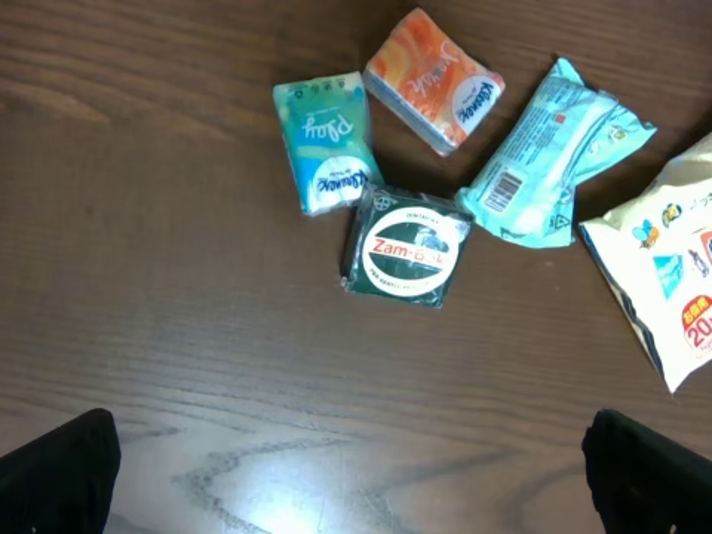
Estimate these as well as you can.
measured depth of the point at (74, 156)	29 cm.
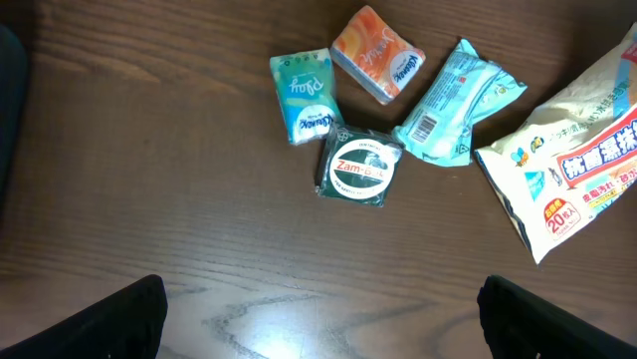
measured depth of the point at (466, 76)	29 cm.
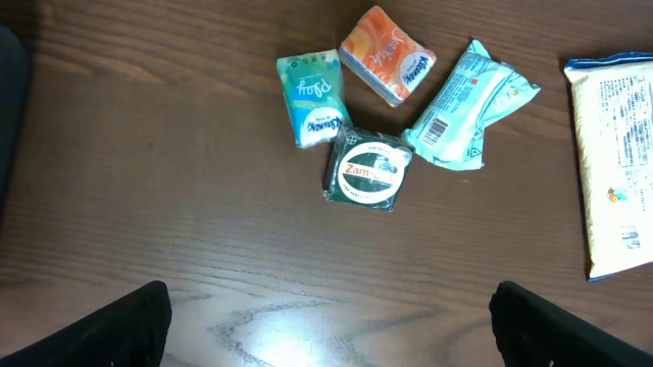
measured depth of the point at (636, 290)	35 cm.
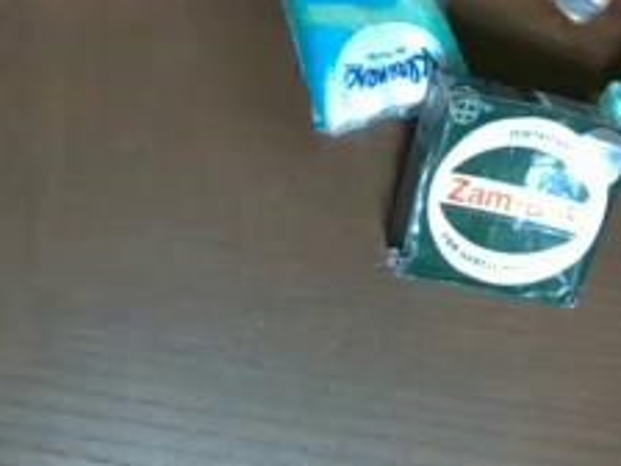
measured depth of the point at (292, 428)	31 cm.
